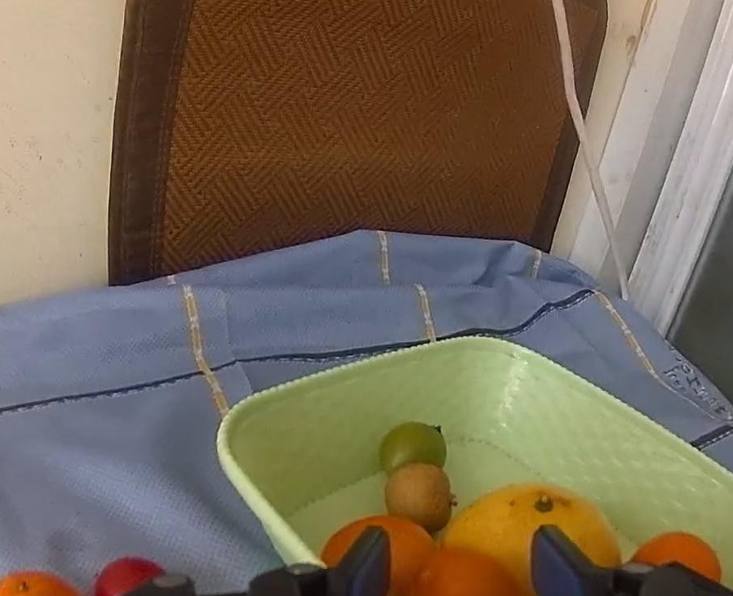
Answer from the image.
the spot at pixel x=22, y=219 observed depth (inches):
13.7
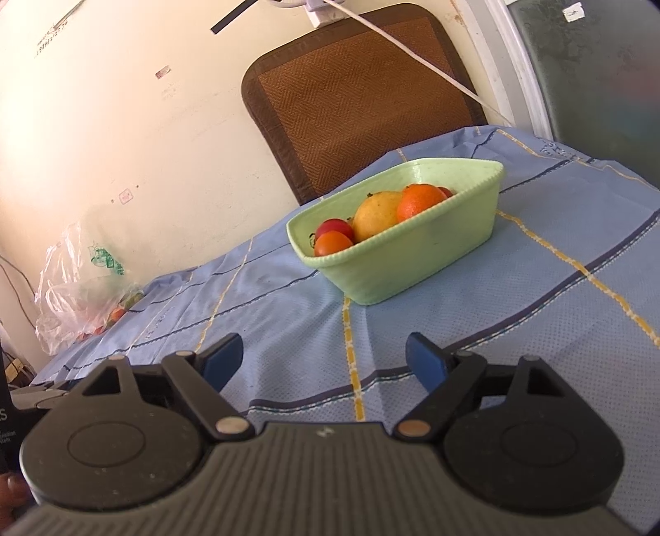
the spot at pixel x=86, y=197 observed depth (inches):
20.8
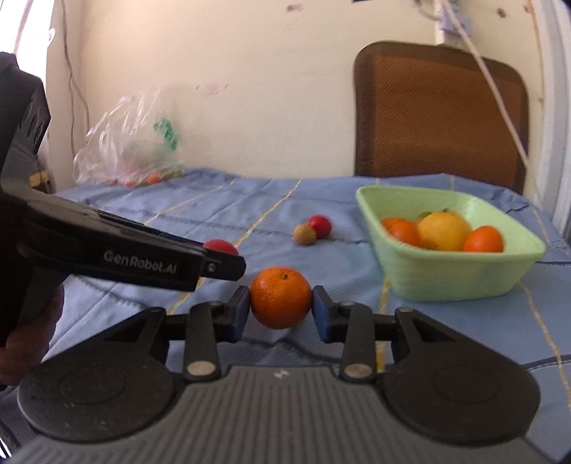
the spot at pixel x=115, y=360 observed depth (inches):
2.1
